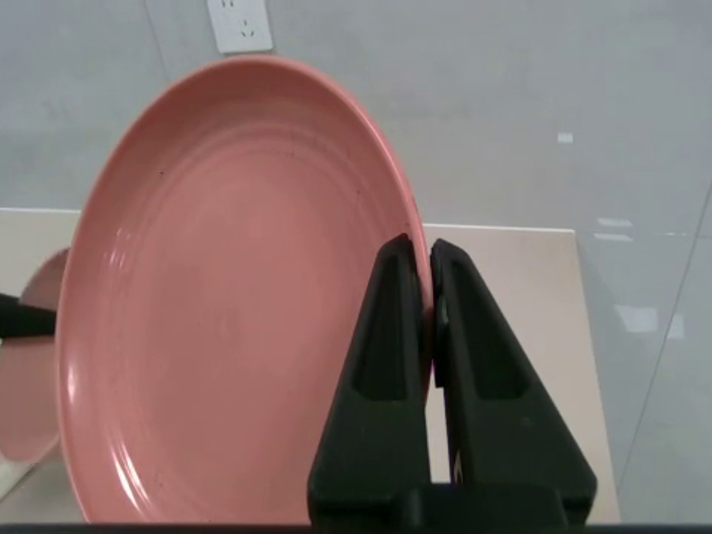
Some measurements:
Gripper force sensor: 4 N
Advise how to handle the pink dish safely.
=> Hold the rim firmly and avoid knocking it.
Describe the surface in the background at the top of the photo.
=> It is a smooth, glossy grey surface with thin seams, like large tiles.
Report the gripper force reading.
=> 4 N
Give the depth of point (614,211) relative to the camera. In centimetres, please. Answer in JSON.
=> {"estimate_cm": 67.4}
Can you tell me whether the plate at (238,282) or point (559,143) is closer to the camera? Answer in JSON.
=> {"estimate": "plate at (238,282)"}
For this image, determine the depth of point (656,300). In centimetres, please. Answer in JSON.
=> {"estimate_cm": 72.4}
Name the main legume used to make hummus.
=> Chickpeas
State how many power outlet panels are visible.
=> One
does the camera sit more than 20 cm from point (568,273)
Answer in JSON.
=> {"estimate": true}
